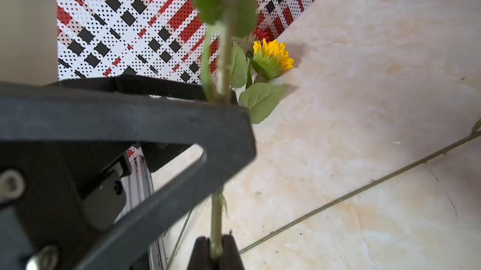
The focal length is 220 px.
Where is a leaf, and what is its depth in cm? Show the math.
Location: (260, 98)
Edge pixels: (254, 83), (273, 109)
Size in the image = √((273 − 254)² + (109 − 83)²) = 32 px
Actual size ≈ 5.9 cm
Depth = focal length × actual size ÷ size in the image = 220 × 5.9 ÷ 32 = 40.6 cm
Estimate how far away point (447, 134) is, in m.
0.243
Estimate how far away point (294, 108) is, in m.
0.382
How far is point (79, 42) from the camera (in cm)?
41.8
